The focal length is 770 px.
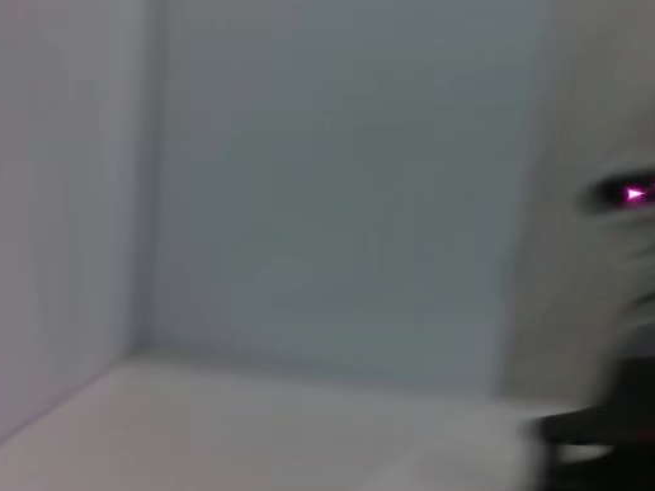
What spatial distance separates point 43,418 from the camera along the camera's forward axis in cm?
71.4

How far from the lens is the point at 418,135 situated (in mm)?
773

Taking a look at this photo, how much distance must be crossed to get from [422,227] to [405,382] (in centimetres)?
16.5

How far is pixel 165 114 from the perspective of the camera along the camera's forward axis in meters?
0.817

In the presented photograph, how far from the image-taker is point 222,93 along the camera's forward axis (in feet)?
2.637

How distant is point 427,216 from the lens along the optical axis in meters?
0.784

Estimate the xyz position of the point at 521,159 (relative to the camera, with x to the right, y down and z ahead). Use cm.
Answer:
(19.5, -8.7, 77.3)

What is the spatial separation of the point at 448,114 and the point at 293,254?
0.217 m

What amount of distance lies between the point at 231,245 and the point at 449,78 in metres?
0.288

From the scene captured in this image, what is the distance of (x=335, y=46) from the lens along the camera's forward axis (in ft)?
2.540

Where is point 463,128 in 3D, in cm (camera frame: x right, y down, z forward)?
(13.5, -11.6, 76.1)

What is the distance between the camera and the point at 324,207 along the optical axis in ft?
2.638

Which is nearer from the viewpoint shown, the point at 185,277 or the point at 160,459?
the point at 160,459

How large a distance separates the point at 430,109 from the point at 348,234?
0.502ft

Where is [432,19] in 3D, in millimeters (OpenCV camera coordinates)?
(103, -222, 753)

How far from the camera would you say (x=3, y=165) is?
612 mm

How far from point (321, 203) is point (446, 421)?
0.252 meters

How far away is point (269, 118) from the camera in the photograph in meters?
0.798

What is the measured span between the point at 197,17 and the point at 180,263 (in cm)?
26.1
